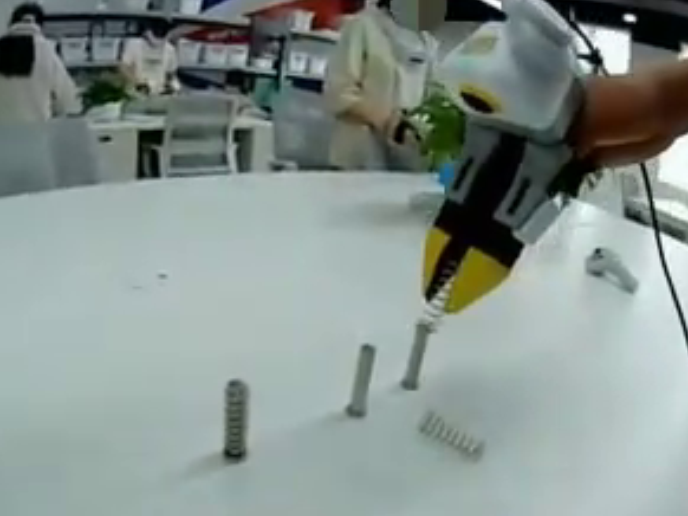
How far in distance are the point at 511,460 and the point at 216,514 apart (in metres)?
0.22

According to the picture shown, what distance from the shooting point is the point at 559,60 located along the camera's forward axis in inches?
9.66

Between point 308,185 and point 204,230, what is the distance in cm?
51.9

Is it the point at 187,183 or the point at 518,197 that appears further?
the point at 187,183

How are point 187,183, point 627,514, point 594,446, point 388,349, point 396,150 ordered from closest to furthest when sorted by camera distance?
1. point 627,514
2. point 594,446
3. point 388,349
4. point 187,183
5. point 396,150

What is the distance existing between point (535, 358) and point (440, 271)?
252 millimetres

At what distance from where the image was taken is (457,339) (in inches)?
20.65

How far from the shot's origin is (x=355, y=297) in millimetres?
597

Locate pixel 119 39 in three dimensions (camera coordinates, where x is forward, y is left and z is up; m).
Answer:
(4.717, 2.371, 2.481)

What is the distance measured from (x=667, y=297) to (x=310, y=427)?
0.84 meters

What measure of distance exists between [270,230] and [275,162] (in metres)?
1.60

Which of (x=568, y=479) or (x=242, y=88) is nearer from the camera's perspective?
(x=568, y=479)

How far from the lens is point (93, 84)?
10.538 feet

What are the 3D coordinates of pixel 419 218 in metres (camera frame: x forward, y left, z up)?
(1.071, -0.162, 0.086)

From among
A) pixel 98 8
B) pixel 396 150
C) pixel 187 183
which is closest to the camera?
pixel 187 183

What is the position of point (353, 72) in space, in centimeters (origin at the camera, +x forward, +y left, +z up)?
(167.0, -3.8, 65.3)

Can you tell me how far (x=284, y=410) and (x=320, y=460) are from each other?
6.1 centimetres

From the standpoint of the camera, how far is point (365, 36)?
1.67m

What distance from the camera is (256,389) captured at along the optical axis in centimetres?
38.6

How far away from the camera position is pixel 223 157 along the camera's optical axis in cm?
315.3

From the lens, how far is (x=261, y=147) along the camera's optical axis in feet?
10.50

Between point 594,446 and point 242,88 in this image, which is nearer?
point 594,446

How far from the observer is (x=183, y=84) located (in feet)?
16.62
